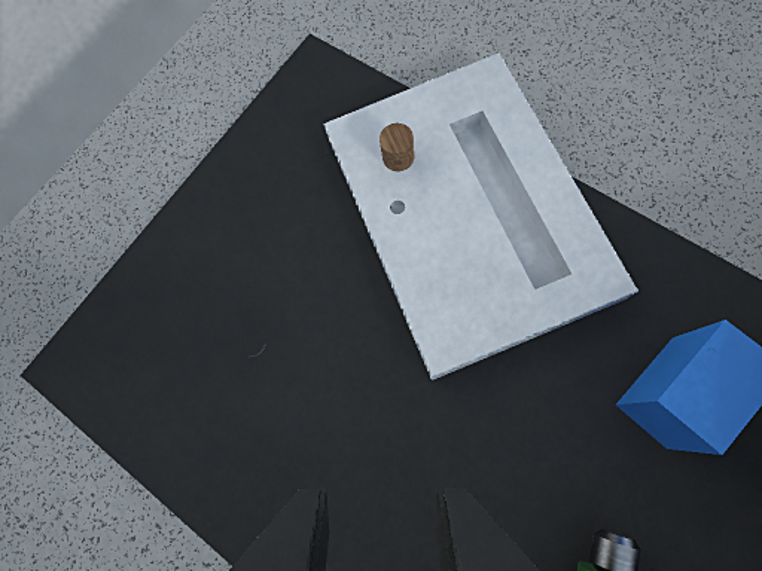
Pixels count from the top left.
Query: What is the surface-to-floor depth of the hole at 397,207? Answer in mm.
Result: Around 4 millimetres
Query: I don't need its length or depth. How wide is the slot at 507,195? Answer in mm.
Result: Around 17 millimetres
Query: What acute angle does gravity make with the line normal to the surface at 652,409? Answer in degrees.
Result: Around 90 degrees
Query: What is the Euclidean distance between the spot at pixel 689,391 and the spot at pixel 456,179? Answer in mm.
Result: Around 123 millimetres
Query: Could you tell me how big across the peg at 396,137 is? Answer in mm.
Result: Around 15 millimetres
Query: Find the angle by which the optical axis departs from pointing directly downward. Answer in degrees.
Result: Around 16 degrees
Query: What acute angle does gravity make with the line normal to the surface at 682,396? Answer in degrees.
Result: Around 0 degrees
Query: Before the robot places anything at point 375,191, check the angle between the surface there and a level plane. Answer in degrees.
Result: Around 0 degrees
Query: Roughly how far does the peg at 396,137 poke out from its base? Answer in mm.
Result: Around 16 millimetres
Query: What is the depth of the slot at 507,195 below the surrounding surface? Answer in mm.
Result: Around 11 millimetres
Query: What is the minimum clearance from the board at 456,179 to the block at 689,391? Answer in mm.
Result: Around 24 millimetres
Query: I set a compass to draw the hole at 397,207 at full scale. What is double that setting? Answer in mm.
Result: Around 7 millimetres
